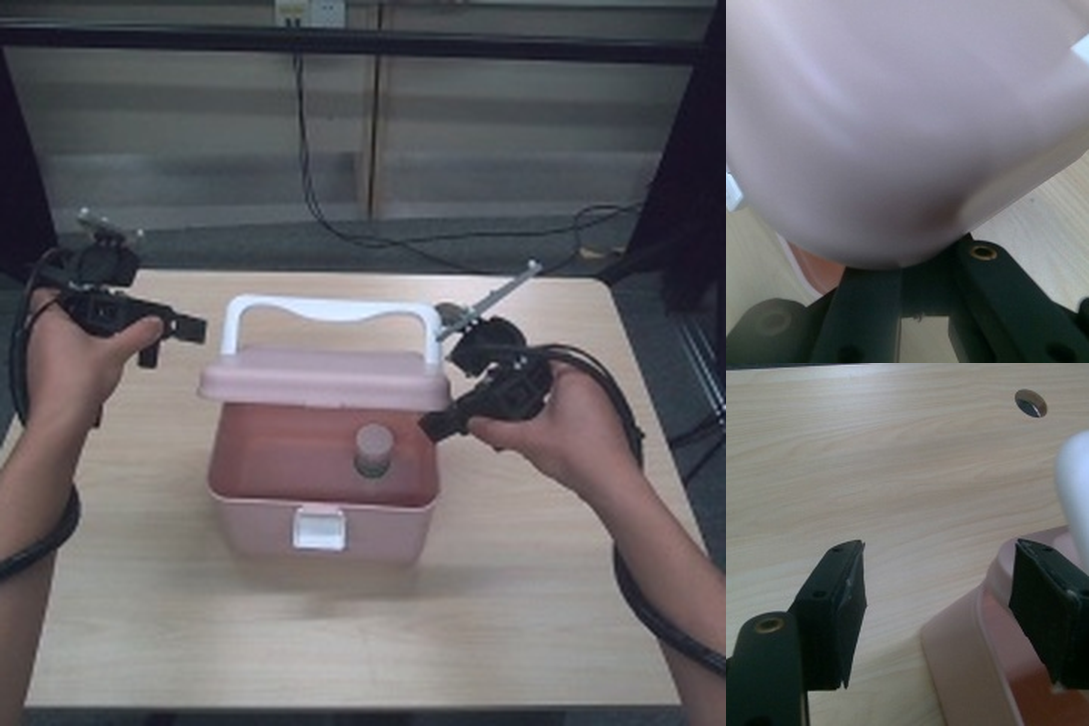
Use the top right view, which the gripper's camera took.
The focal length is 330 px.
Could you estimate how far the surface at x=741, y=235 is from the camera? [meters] 0.285
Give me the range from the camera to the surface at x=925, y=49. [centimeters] 7.9
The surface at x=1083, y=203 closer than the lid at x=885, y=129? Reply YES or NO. NO.
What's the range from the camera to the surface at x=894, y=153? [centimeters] 7.2
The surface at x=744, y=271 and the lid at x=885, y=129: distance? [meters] 0.263
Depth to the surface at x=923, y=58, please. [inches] 3.1
